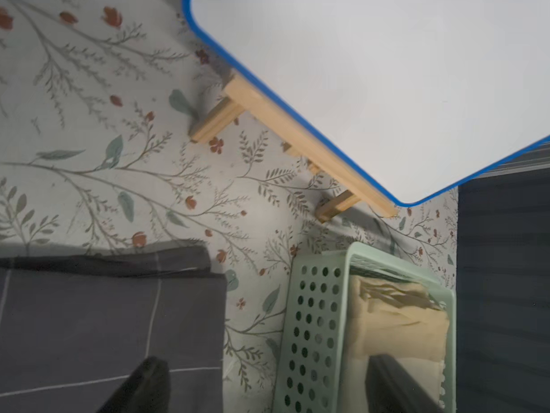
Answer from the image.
Centering the claw on the whiteboard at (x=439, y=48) means moving it 121 mm right and 82 mm up.
The gap between the jaw tips and the wooden easel leg at (x=341, y=203) is about 270 mm.
The cloth at (x=24, y=339) sits 170 mm from the gripper's fingertips.
To line the gripper up with the basket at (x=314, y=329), it needs to move 48 mm right.
Moving straight along its axis, the tool tip reaches the level of the basket after 142 mm.
